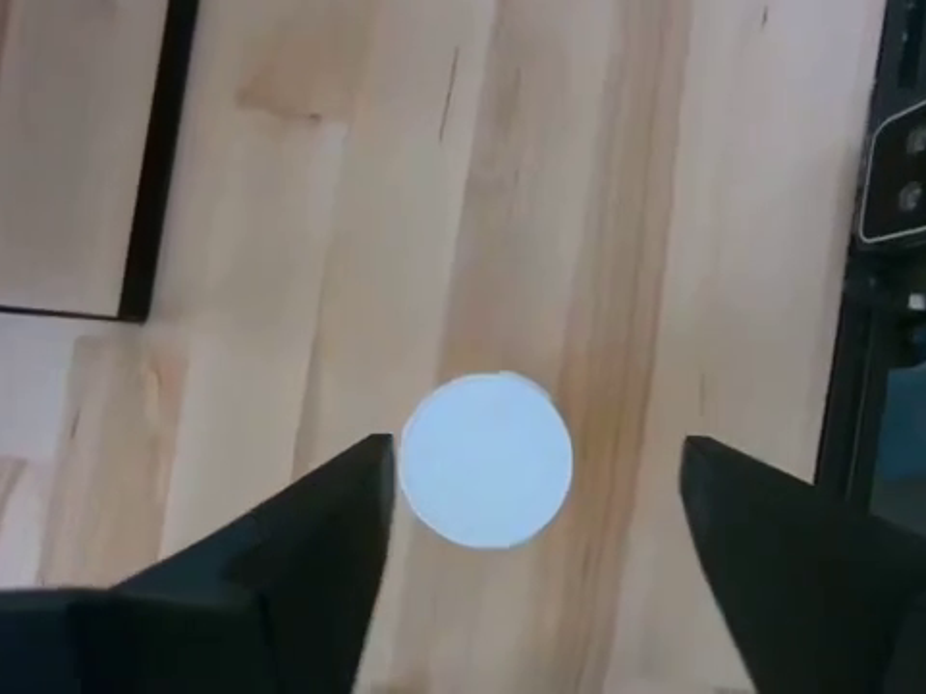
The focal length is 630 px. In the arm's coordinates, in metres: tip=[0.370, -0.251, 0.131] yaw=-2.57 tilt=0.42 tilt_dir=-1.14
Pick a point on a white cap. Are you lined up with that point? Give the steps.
White cap: pixel (485, 459)
Going straight down, the gripper lands at: (511, 440)
Gap right in the picture: about -0.007 m
Gap up in the picture: about -0.005 m
Picture right, in the arm's axes = (cos(yaw), sin(yaw)) = (cos(-2.57), sin(-2.57)) = (-0.841, -0.541)
Picture up, in the arm's axes = (-sin(yaw), cos(yaw)) = (0.541, -0.841)
Move = gap right * picture right + gap up * picture up = -0.007 * (-0.841, -0.541) + (-0.005) * (0.541, -0.841) = (0.003, 0.008) m
Goal = tip + move = (0.370, -0.251) + (0.003, 0.008) = (0.373, -0.243) m
Length of the move = sqrt(0.003^2 + 0.008^2) = 0.009 m
Lined up (within 0.02 m)? 0.009 < 0.02, so yes
